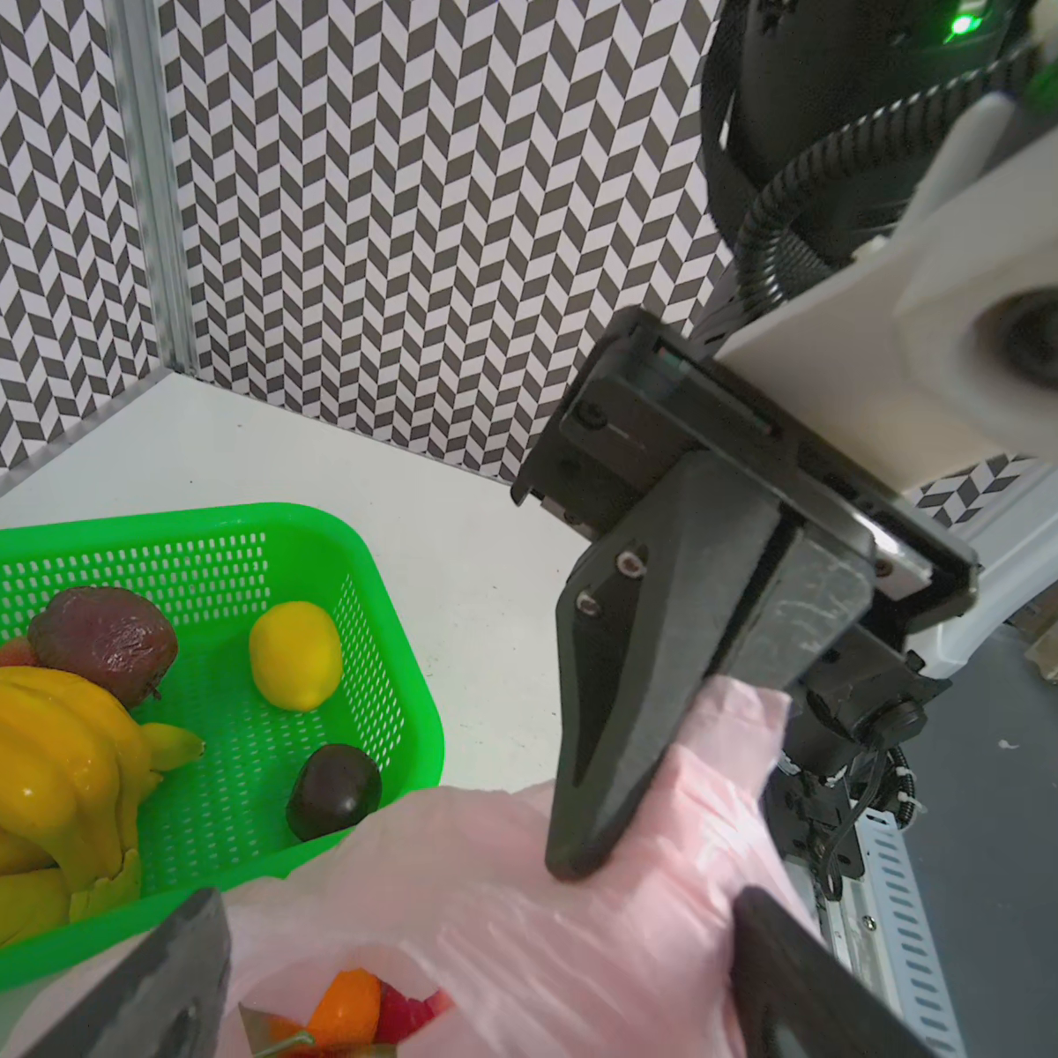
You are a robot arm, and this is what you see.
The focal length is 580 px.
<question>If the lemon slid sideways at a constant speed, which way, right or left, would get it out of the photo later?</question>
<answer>right</answer>
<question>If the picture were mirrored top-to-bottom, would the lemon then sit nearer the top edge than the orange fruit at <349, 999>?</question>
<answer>no</answer>
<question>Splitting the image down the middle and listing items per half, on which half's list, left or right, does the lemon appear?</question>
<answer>left</answer>
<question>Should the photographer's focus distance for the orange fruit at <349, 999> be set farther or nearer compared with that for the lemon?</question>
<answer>nearer</answer>
